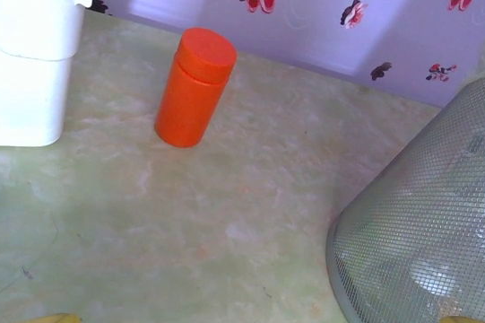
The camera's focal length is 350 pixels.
[request] gripper aperture needed for the orange bottle, in centimeters? Return JSON.
[reply] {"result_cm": 4.9}
[request] What's the camera depth reading for the orange bottle, in centimeters? Return JSON.
[reply] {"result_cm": 29.3}
[request] How long is the orange bottle please, in centimeters? Return JSON.
[reply] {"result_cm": 11.7}
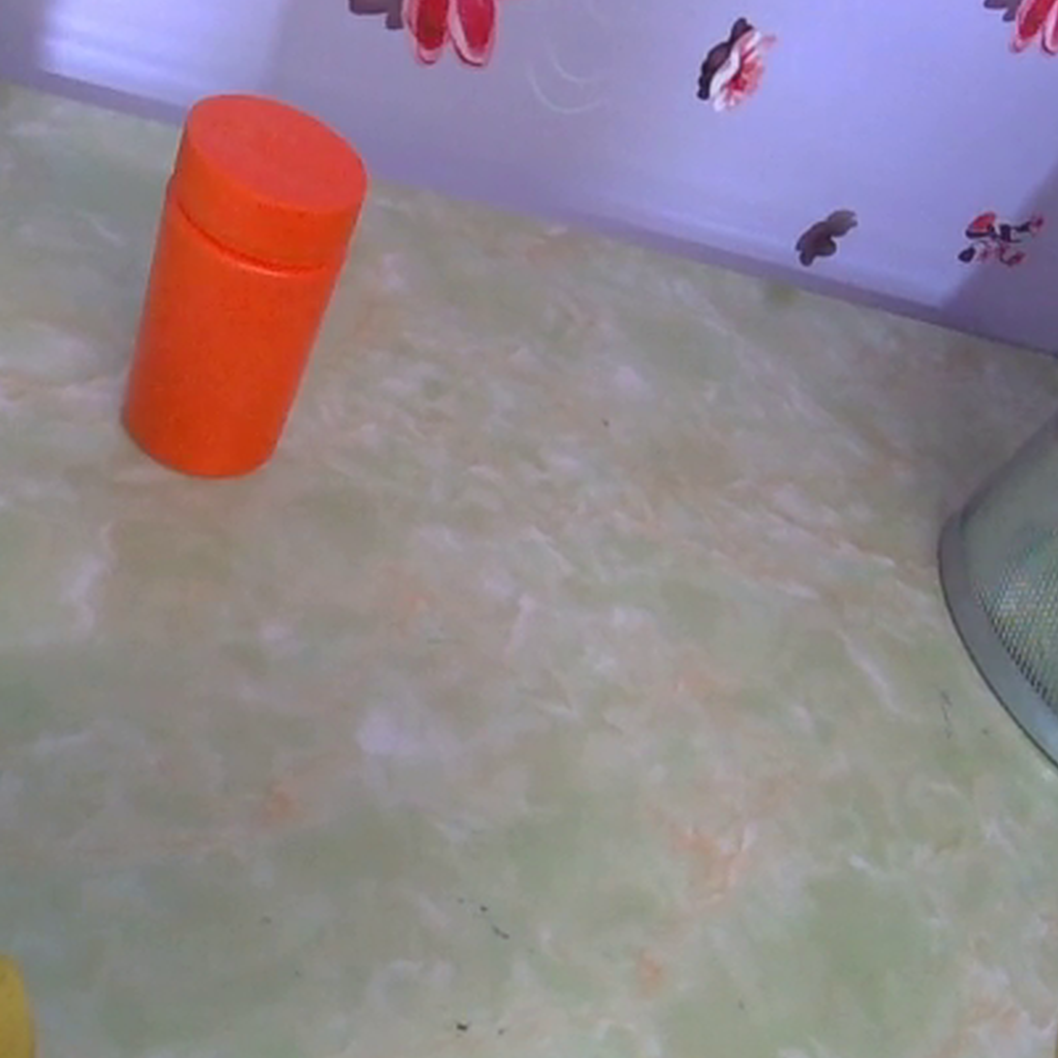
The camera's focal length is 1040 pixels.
[request] What's the camera depth reading for the orange bottle, in centimeters? Return JSON.
[reply] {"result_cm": 27.3}
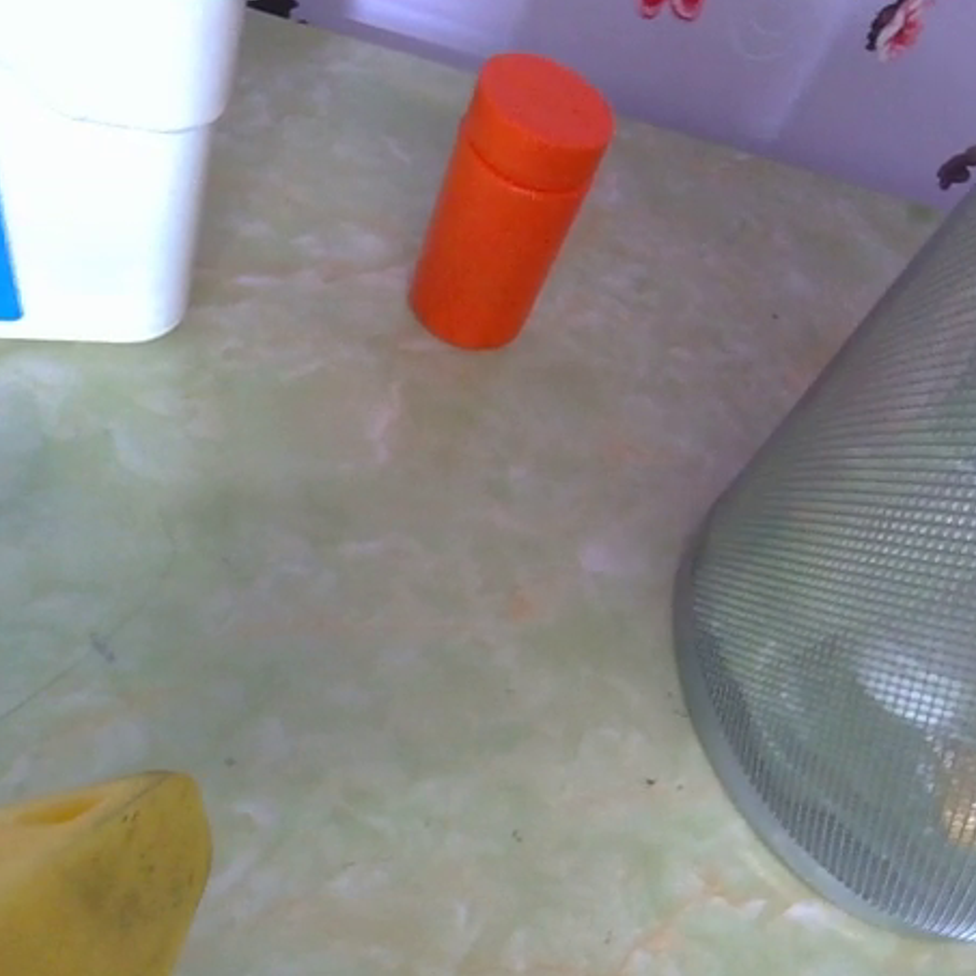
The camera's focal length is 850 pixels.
[request] What's the camera depth reading for the orange bottle, in centimeters? Return JSON.
[reply] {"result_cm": 28.7}
